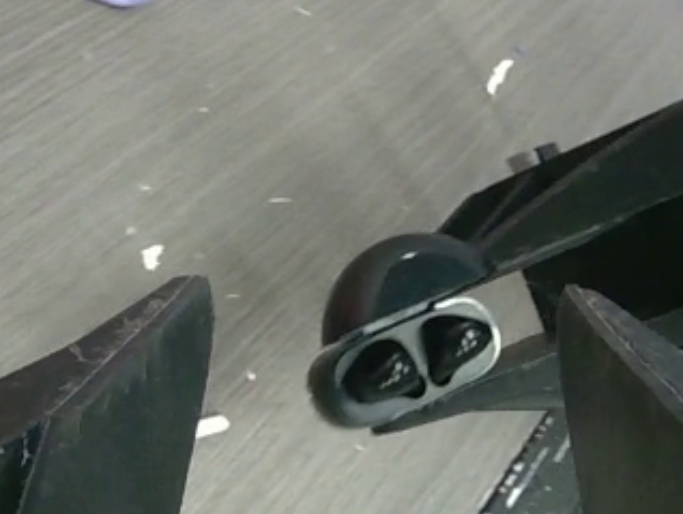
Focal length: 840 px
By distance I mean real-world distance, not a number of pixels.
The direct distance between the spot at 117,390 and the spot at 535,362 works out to 138 mm.
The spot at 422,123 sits 428 mm from the camera.
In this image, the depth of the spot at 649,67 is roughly 561 mm.
